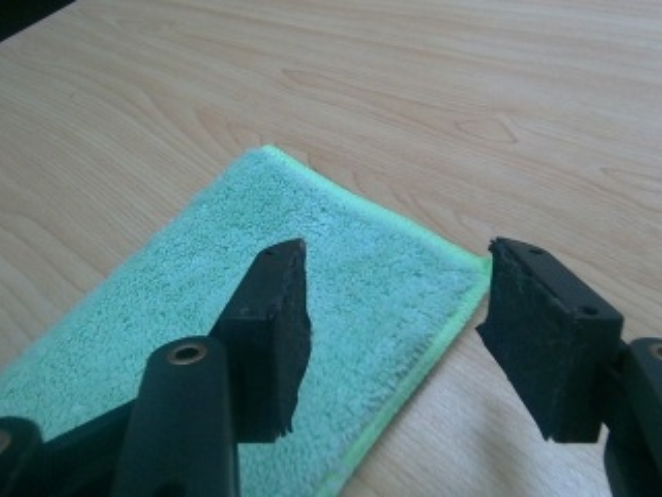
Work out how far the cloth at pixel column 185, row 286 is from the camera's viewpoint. 7.3 inches or so.
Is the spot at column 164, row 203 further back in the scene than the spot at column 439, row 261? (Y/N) Y
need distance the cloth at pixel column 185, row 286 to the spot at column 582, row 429 The distance is about 6.0 inches.
